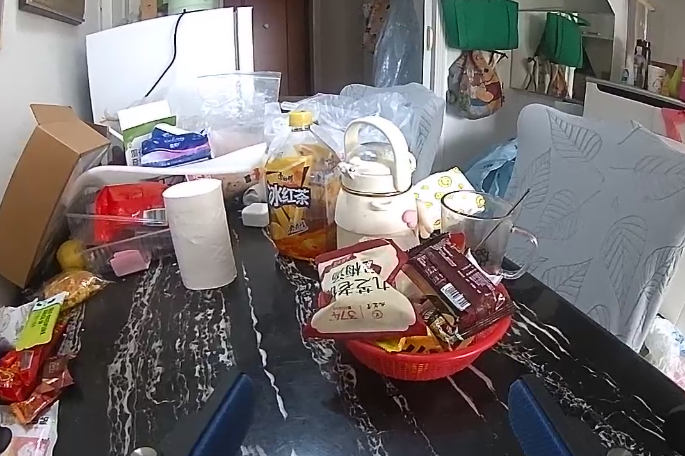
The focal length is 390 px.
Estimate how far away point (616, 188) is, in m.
0.605
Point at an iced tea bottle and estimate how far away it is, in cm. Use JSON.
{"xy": [296, 197], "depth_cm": 48.5}
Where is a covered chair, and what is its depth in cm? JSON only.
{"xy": [604, 217], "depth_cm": 62.0}
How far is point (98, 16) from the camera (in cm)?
101.9
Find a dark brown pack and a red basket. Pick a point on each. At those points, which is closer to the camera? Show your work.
Dark brown pack: pixel (459, 281), depth ~ 33.1 cm
Red basket: pixel (449, 359), depth ~ 29.3 cm
Depths: 29.3 < 33.1
Answer: red basket
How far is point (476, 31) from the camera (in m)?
1.750
